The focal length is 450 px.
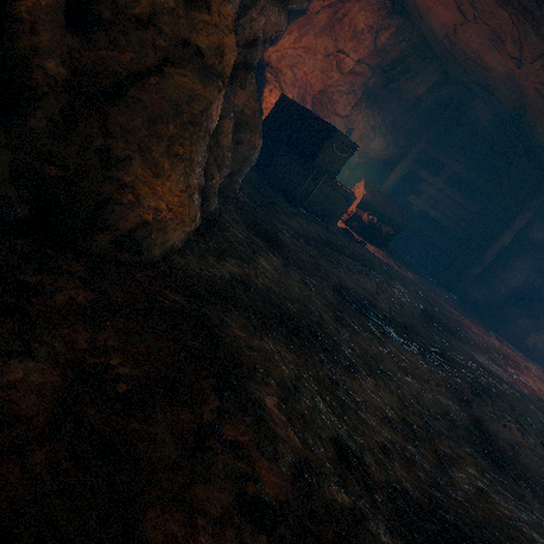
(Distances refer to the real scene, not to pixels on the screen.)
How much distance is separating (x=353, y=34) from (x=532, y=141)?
5608mm

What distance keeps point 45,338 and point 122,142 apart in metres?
1.16

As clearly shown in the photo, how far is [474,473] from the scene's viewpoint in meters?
3.49

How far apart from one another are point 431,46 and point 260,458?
13.1 meters

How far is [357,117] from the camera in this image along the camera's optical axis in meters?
13.7

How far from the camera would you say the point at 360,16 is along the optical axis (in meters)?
10.6

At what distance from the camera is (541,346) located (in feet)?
43.6

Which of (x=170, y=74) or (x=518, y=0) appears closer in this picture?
(x=170, y=74)

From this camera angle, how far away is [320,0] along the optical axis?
9647 millimetres

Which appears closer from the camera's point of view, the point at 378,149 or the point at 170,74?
the point at 170,74

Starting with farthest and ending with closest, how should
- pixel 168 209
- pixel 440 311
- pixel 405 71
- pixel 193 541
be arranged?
pixel 405 71 → pixel 440 311 → pixel 168 209 → pixel 193 541

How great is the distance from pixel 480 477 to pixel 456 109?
12533mm

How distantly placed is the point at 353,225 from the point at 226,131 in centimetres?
759

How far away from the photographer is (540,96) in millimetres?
8685

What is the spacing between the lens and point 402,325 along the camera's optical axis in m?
6.12

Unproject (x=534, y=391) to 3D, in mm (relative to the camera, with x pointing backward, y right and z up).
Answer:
(-8553, 4549, -1999)

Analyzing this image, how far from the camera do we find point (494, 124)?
1364cm

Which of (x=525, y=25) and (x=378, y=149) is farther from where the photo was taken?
(x=378, y=149)

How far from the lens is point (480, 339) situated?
9.64 metres

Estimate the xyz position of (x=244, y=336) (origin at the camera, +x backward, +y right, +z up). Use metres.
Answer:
(-2.70, -0.17, -0.36)

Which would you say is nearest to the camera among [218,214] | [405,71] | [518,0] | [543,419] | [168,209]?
[168,209]

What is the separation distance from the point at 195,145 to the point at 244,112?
2603 millimetres

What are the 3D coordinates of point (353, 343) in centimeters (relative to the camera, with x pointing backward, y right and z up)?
(-411, 70, -60)
